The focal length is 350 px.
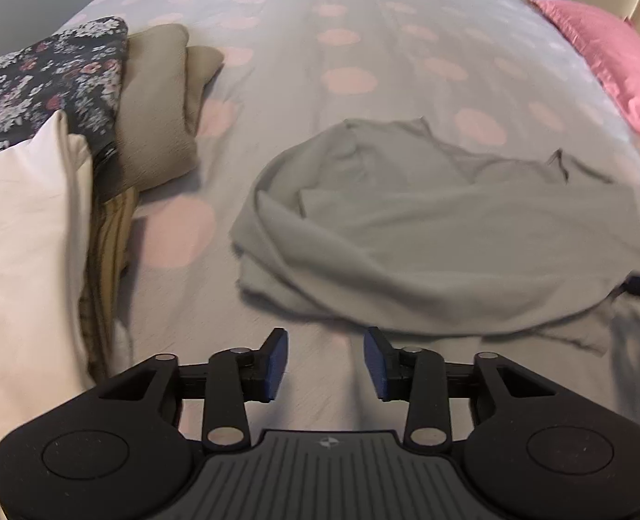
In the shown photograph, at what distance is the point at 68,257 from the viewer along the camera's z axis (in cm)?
15.1

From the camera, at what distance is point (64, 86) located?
22.3 cm

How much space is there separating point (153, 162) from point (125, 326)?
13.1 cm

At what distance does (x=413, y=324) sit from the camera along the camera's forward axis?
23.5 cm

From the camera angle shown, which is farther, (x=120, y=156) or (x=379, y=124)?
(x=379, y=124)

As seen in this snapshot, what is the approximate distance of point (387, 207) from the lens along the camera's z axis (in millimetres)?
288

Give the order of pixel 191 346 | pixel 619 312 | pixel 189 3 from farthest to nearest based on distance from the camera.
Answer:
pixel 189 3, pixel 619 312, pixel 191 346

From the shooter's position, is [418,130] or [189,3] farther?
[189,3]

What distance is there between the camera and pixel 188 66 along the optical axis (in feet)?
1.071

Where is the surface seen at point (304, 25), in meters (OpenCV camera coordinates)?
(-0.027, -0.394, 0.484)

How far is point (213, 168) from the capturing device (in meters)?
0.302

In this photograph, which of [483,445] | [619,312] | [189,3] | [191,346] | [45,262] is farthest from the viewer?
[189,3]

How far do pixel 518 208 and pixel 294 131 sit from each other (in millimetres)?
243

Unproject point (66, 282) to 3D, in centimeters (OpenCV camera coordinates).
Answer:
(-12.8, 1.2, 13.9)

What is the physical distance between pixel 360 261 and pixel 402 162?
0.135m

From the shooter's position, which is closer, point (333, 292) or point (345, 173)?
point (333, 292)

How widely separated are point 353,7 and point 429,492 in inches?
29.50

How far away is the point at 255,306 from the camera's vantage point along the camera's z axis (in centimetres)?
24.0

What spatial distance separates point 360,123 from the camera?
32.6 centimetres

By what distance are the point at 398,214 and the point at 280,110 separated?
0.589 feet

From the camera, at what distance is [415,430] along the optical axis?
6.3 cm

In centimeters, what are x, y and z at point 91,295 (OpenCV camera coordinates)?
(-14.6, 2.3, 18.5)

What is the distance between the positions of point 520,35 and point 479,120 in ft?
1.828
